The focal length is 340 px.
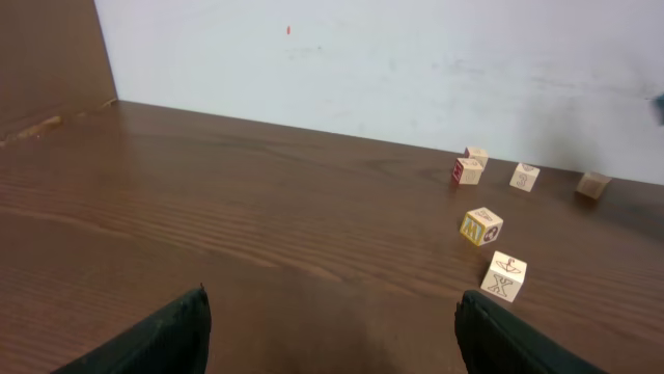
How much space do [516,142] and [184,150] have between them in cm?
54.2

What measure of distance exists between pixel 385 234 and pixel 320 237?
0.250ft

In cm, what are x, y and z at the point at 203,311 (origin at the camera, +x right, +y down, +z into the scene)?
(-3.6, 3.4, 9.3)

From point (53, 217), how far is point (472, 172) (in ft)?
1.725

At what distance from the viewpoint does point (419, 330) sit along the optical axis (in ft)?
0.928

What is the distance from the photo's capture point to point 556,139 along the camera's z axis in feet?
1.804

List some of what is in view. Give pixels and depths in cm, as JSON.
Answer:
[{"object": "red-sided block", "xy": [466, 170], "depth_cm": 48.6}, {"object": "yellow-faced block", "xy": [480, 225], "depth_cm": 37.4}]

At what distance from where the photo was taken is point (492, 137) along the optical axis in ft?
1.869

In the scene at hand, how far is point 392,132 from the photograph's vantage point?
599 millimetres

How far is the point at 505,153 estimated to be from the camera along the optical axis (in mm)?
579

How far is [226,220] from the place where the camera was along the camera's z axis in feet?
1.263

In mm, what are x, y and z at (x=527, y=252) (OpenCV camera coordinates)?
(220, 74, 382)

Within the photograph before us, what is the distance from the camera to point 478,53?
50.8 cm

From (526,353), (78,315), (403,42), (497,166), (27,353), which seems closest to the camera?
(526,353)

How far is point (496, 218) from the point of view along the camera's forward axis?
380 millimetres

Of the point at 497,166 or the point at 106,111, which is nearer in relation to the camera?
the point at 497,166

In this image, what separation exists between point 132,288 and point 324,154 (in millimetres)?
332

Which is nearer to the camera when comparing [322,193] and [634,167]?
[322,193]
